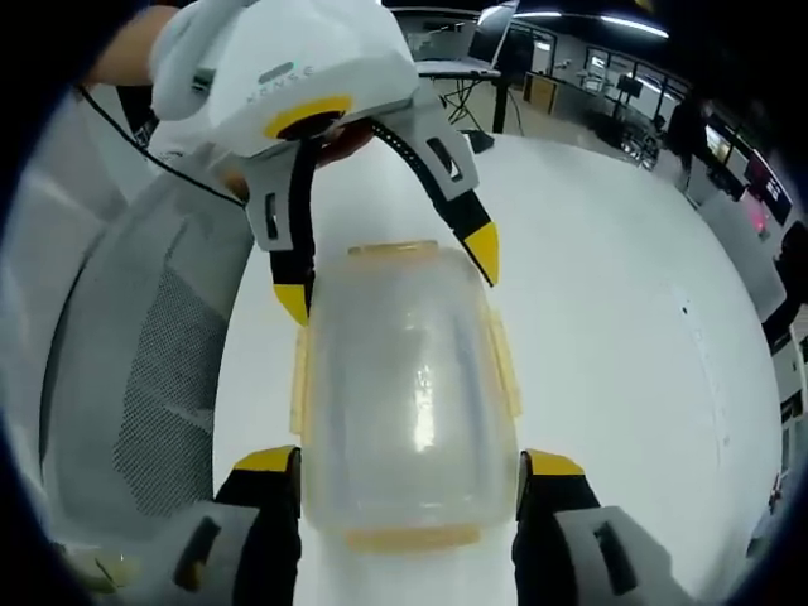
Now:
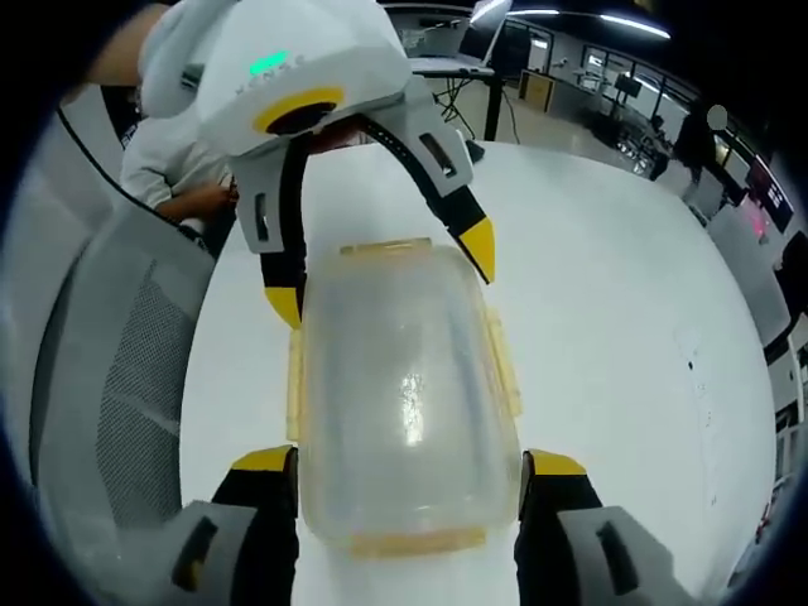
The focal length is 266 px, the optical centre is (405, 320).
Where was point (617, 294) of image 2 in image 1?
[612, 248]
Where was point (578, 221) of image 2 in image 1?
[577, 194]
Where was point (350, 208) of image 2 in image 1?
[386, 179]
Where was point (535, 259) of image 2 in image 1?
[541, 217]
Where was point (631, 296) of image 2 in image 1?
[625, 250]
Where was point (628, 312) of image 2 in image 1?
[622, 261]
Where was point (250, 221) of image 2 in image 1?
moved
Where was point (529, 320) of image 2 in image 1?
[540, 257]
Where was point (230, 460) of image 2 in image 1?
[279, 372]
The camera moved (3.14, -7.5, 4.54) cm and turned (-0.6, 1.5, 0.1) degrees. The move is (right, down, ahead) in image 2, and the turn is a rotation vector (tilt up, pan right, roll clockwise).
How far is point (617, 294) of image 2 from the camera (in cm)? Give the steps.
Match in image 1: (612, 248)
Lens distortion: too large to triangulate
Estimated depth ≈ 24.1 cm
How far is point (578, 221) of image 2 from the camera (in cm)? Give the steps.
Match in image 1: (577, 194)
Lens distortion: too large to triangulate
Estimated depth ≈ 30.3 cm
